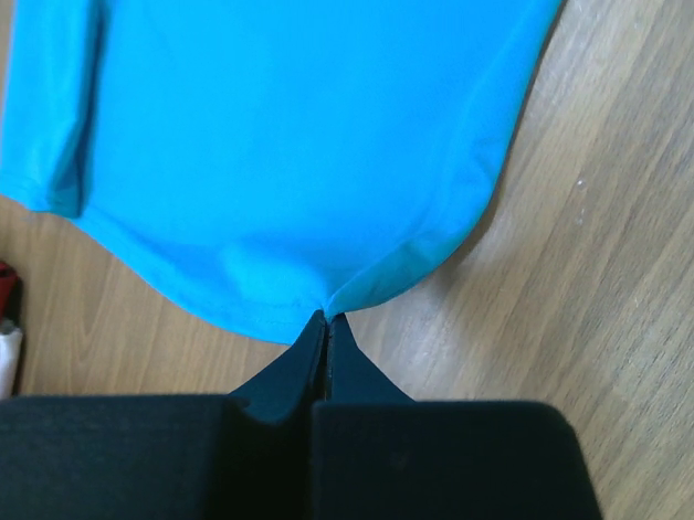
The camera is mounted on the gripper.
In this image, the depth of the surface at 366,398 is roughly 7.8 cm.
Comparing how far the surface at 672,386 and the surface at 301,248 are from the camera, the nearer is the surface at 672,386.
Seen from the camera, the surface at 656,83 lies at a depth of 15.4 cm.
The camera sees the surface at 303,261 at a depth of 22.4 cm.
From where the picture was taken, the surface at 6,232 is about 35.5 cm away.
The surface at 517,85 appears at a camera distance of 17.1 cm.
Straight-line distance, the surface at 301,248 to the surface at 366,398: 15.4 cm.
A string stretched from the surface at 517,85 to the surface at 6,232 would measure 39.8 cm.
